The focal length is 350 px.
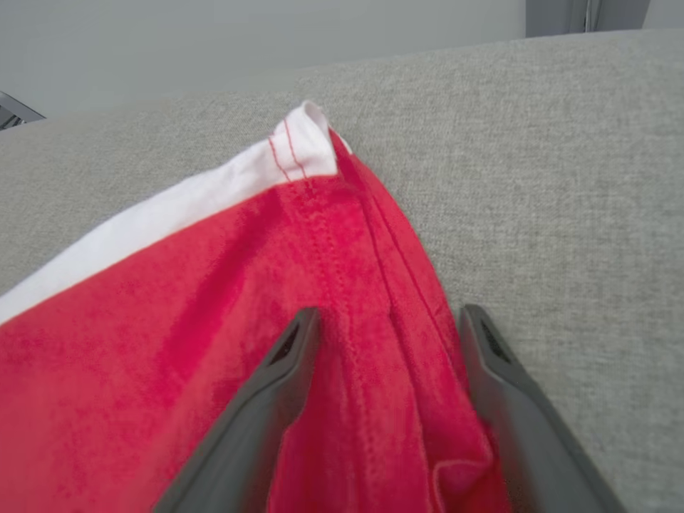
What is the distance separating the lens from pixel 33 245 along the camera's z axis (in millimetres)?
206

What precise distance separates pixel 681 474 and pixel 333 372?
0.081 meters

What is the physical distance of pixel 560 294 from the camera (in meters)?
0.083

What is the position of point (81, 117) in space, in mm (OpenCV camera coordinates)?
(-182, -97, 271)

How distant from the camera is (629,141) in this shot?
94mm

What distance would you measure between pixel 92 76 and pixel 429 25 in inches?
22.28

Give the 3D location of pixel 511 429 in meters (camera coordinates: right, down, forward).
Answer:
(0.033, 0.034, 0.063)

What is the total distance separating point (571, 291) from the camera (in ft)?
0.271

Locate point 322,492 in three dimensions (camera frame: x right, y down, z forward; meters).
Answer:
(-0.005, 0.057, 0.080)

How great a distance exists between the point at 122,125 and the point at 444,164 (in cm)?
20.9

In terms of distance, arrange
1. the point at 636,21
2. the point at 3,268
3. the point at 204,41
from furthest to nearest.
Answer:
the point at 204,41
the point at 636,21
the point at 3,268

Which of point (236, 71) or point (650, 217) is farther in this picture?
point (236, 71)

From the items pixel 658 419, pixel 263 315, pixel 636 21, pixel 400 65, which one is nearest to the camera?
pixel 658 419

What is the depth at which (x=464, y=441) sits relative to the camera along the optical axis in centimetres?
7.4

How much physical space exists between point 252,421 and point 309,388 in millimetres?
27

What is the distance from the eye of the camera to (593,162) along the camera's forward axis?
3.76 inches

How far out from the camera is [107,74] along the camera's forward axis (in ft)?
2.037

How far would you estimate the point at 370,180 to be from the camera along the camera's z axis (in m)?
0.121

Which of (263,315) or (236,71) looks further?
(236,71)

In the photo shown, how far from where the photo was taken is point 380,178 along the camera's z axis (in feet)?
0.407

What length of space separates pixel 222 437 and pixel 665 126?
0.139 meters

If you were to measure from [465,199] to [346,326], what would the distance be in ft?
0.176

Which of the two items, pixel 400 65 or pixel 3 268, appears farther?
pixel 3 268
